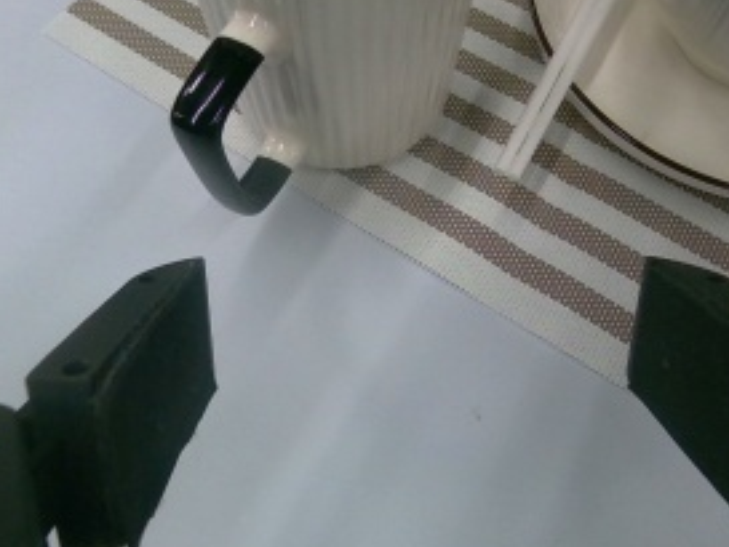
Compare the spot at <623, 118> with the black handle @ <214, 124>: which one is closer to the camera?
[1] the black handle @ <214, 124> [2] the spot at <623, 118>
Answer:
[1] the black handle @ <214, 124>
Please report the distance between the lens and the spot at <281, 545>.
[1] 18.1 cm [2] 9.9 cm [3] 5.5 cm [4] 32.9 cm
Answer:
[1] 18.1 cm
Compare the depth of the spot at <62, 316> and the mug @ <340, 57>; which is closer to the camera?
[1] the spot at <62, 316> [2] the mug @ <340, 57>
Answer:
[2] the mug @ <340, 57>
is the spot at <193, 545> behind the spot at <212, 124> depth-wise
[1] No [2] Yes
Answer:
[2] Yes
